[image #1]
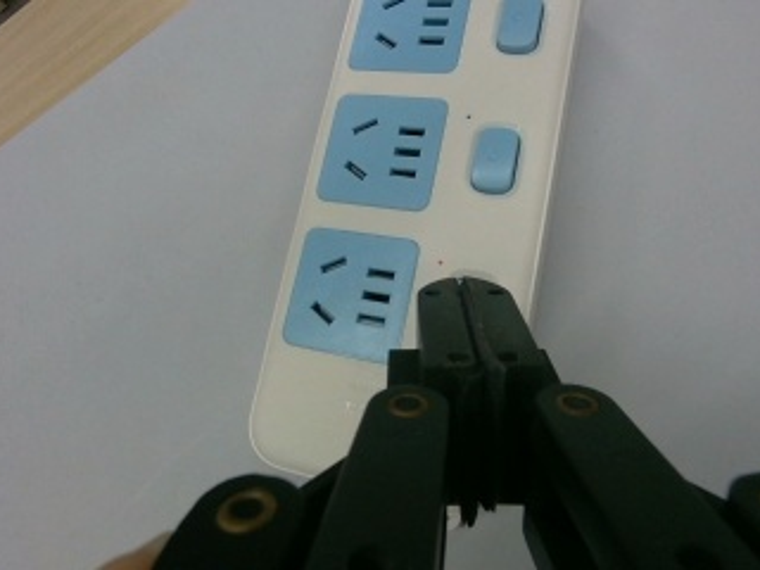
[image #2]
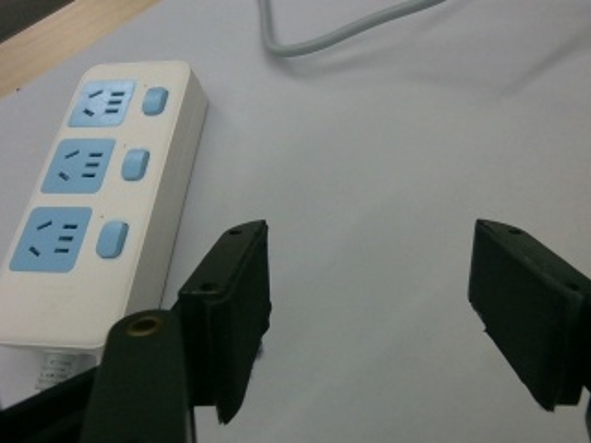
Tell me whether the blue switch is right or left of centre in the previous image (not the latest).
Right.

